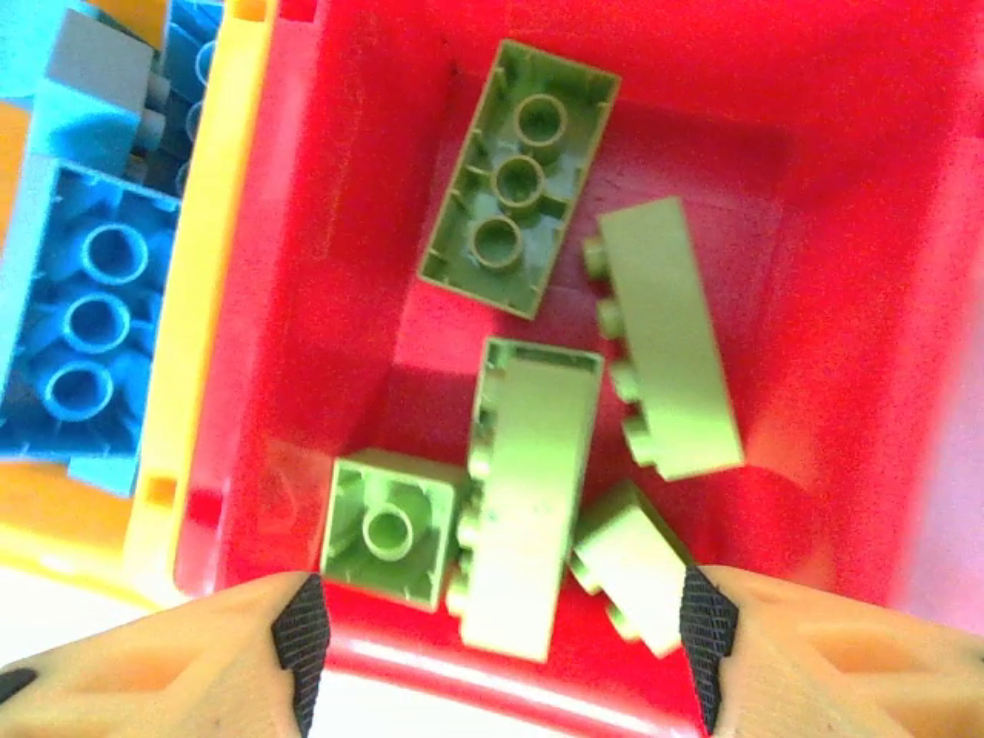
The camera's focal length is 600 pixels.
Operator: More than 0.06 m wide: is that true of the green lego near (545, 106)? Answer in JSON.
Robot: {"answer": false}
Operator: Okay, and how long is the green lego near (545, 106) (meters)? Answer in JSON.
Robot: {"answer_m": 0.06}
